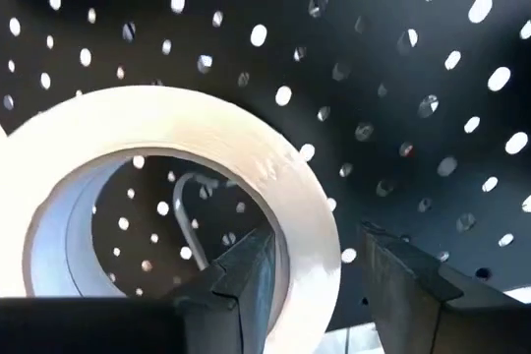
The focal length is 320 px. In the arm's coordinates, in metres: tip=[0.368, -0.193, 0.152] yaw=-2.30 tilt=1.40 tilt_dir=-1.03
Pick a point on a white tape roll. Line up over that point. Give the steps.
White tape roll: at (118, 123)
Spot straight below the gripper: (315, 232)
Error right in the picture ≈ -0.062 m
Error up in the picture ≈ 0.013 m
Picture right, in the arm's axes = (cos(yaw), sin(yaw)) = (cos(-2.30), sin(-2.30)) = (-0.666, -0.746)
Picture up, in the arm's axes = (-sin(yaw), cos(yaw)) = (0.746, -0.666)
Move = error right × picture right + error up × picture up = -0.062 × (-0.666, -0.746) + 0.013 × (0.746, -0.666) = (0.051, 0.038) m
Goal = tip + move = (0.368, -0.193) + (0.051, 0.038) = (0.419, -0.155) m
Length of the move = √(0.051² + 0.038²) = 0.064 m
Already lined up (within 0.02 m)? 0.064 ≥ 0.02, so no
